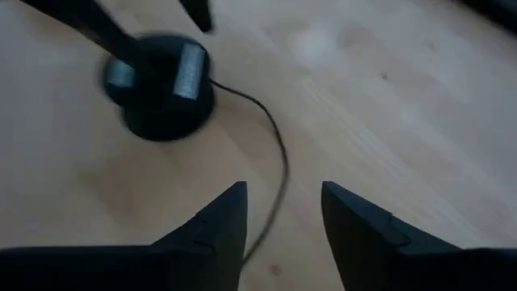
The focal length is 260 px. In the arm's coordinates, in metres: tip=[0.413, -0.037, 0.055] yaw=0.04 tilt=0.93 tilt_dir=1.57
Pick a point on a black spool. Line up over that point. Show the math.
Black spool: at (166, 111)
Spot straight below the gripper: (274, 228)
Gap right in the picture ≈ -0.068 m
Gap up in the picture ≈ 0.061 m
Picture right, in the arm's axes = (cos(yaw), sin(yaw)) = (cos(0.04), sin(0.04)) = (0.999, 0.040)
Picture up, in the arm's axes = (-sin(yaw), cos(yaw)) = (-0.040, 0.999)
Move = gap right × picture right + gap up × picture up = -0.068 × (0.999, 0.040) + 0.061 × (-0.040, 0.999) = (-0.070, 0.058) m
New position = tip + move = (0.413, -0.037) + (-0.070, 0.058) = (0.343, 0.021) m
Distance to move = √((-0.070)² + 0.058²) = 0.091 m
Lined up before moving (within 0.02 m)? 0.091 ≥ 0.02, so no
